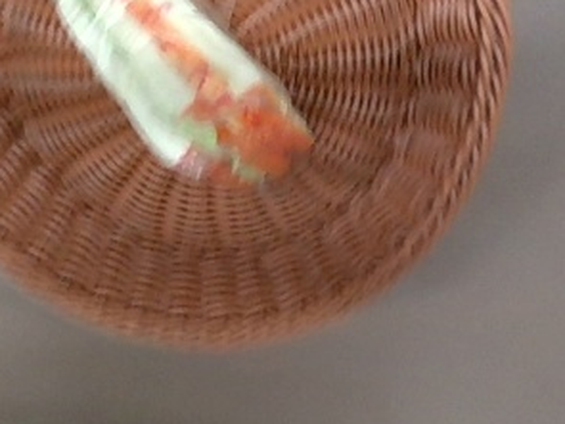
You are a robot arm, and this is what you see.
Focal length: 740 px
estimated depth of pixel (46, 45) ... 38.9 centimetres.
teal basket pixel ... Not in this picture.
pixel of the basket ... (406, 194)
